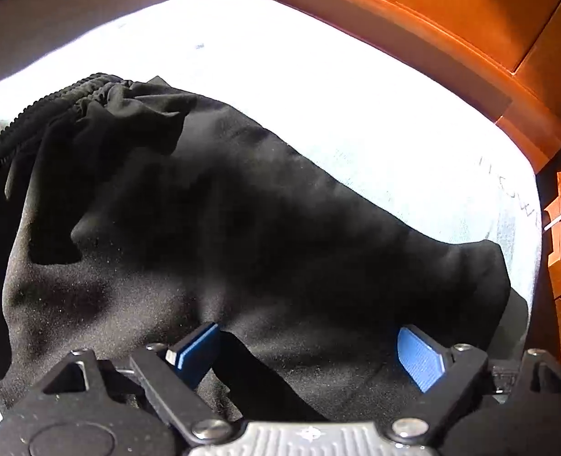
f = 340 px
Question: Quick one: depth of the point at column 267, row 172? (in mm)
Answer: Roughly 194 millimetres.

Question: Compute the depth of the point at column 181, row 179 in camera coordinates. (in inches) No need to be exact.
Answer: The point at column 181, row 179 sits about 7 inches away.

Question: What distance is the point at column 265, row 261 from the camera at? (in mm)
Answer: 168 millimetres.

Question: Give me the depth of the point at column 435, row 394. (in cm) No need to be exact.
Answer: 7 centimetres.

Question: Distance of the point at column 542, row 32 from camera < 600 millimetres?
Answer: Yes.

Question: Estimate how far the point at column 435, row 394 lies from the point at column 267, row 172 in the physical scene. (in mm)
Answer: roughly 151 millimetres

